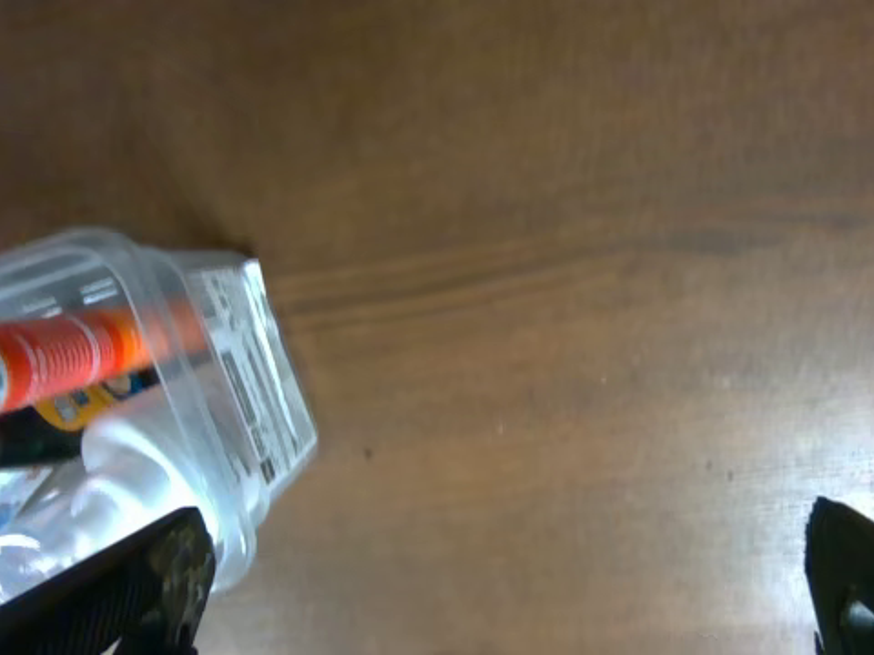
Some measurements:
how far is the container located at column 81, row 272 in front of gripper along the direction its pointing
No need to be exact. The container located at column 81, row 272: 12cm.
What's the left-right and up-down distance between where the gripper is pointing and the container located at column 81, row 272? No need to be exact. Move 14cm left and 0cm up to align with the container located at column 81, row 272.
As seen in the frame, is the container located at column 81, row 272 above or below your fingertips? The container located at column 81, row 272 appears above the fingertips in the frame.
